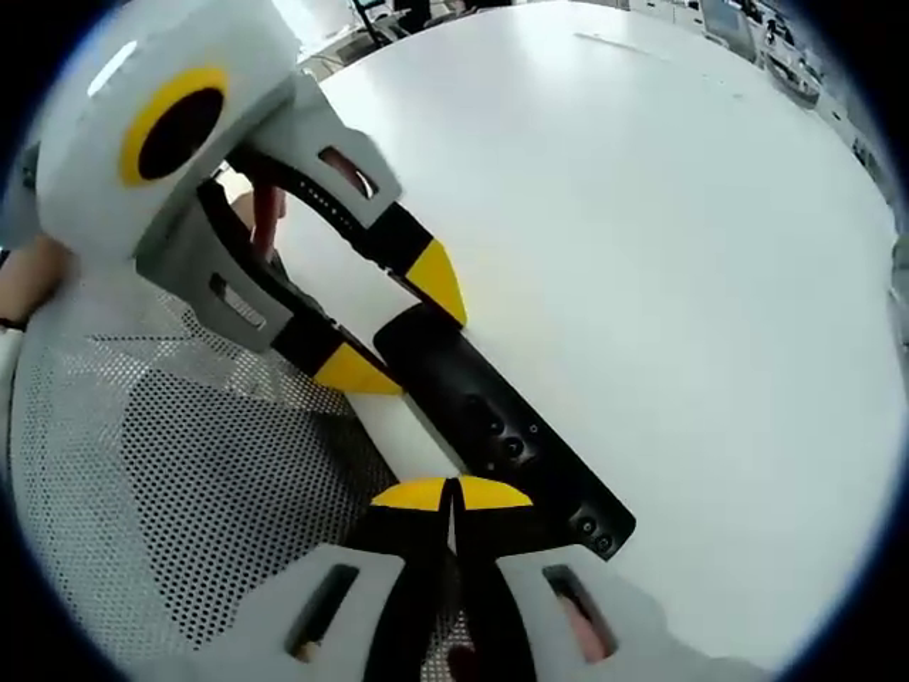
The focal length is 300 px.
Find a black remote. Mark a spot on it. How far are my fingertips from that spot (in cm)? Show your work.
Where the fingertips would meet: at (477, 464), depth ≈ 12.8 cm
Black remote: at (503, 441), depth ≈ 12.5 cm
Ahead = object depth - fingertip depth = 12.5 - 12.8 = -0.3 cm
Right of the fingertips ≈ 1.1 cm
Down from the fingertips ≈ -1.2 cm
Straight-line distance = √(ahead² + right² + down²) = √((-0.3)² + 1.1² + (-1.2)²) = 1.7 cm
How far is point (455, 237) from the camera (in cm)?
17.9
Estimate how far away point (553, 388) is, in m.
0.14
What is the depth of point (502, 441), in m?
0.12
